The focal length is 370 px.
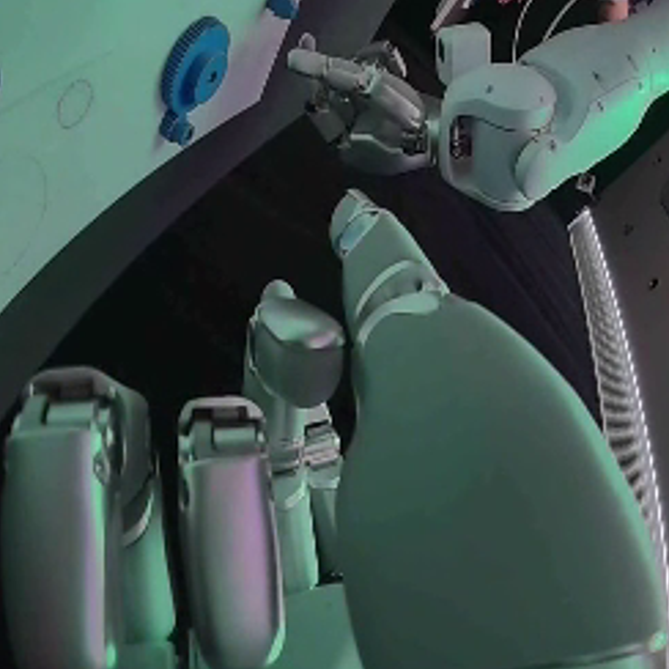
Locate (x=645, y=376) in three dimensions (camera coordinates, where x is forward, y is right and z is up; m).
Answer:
(1.422, 1.545, -0.149)

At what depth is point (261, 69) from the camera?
0.36 meters

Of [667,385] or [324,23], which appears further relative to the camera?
[667,385]

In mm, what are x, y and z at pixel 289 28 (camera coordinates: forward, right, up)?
(360, -56, 270)

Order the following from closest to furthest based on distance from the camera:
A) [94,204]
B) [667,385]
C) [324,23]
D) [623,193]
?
[94,204] < [324,23] < [667,385] < [623,193]

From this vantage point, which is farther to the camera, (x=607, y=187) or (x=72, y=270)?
(x=607, y=187)

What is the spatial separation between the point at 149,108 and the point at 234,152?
0.797 ft

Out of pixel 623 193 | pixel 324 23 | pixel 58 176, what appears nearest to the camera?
pixel 58 176

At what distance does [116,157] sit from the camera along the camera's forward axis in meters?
0.23

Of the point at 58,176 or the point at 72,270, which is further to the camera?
the point at 72,270

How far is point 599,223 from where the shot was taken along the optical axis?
7.317 ft

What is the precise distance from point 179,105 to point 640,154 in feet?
10.44

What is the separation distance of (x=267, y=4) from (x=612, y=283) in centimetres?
242.3

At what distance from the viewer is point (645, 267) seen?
168.7 centimetres

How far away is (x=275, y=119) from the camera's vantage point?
53.0 centimetres

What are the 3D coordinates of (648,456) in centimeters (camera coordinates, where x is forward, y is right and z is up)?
(122.3, 138.6, -42.1)

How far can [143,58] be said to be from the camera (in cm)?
19.3

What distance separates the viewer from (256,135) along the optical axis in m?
0.50

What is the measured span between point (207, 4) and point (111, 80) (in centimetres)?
8.1

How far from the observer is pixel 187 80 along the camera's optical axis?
0.23 m

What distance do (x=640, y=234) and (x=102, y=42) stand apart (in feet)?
8.80

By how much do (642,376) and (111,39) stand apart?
211.0 cm

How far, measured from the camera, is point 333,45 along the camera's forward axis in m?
0.52
